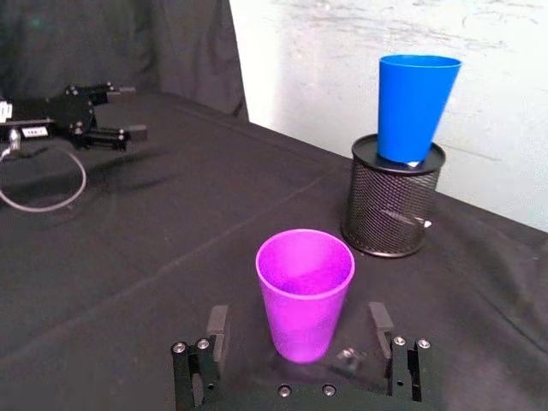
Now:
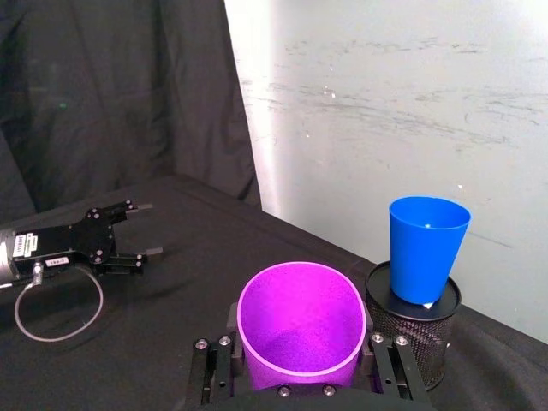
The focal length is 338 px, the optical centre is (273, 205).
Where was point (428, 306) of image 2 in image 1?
[413, 165]
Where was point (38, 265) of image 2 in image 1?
[14, 132]
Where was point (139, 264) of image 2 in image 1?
[121, 137]
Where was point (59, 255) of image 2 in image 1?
[36, 124]
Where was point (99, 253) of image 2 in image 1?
[79, 124]
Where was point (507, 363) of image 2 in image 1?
[483, 235]
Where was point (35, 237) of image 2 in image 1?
[9, 106]
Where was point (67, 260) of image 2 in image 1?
[45, 132]
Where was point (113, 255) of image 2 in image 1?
[94, 128]
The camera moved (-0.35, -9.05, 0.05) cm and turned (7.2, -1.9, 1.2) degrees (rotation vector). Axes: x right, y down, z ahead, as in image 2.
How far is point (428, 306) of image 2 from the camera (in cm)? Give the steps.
In image 1: (413, 165)
Lens distortion: small
Corrected for the turn = (413, 165) rotated by (-7.2, 1.9, -1.2) degrees = (425, 204)
Shift in y = 204 - 306 = -102 px
Pixels from centre = 204 - 205 = -1 px
Depth = (focal length * move down - pixels from centre * move ahead) / shift = (338 * (-9.05) - (-1) * 0.05) / (-102) = (-3058.9 - (-0.05)) / (-102) = -3058.85 / (-102) = 30.0 cm
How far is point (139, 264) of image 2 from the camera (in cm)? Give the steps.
In image 1: (121, 137)
Lens distortion: small
Corrected for the turn = (121, 137) rotated by (-7.2, 1.9, -1.2) degrees = (136, 184)
Shift in y = 184 - 264 = -80 px
Pixels from centre = 184 - 205 = -21 px
Depth = (focal length * move down - pixels from centre * move ahead) / shift = (338 * (-9.05) - (-21) * 0.05) / (-80) = (-3058.9 - (-1.05)) / (-80) = -3057.85 / (-80) = 38.2 cm
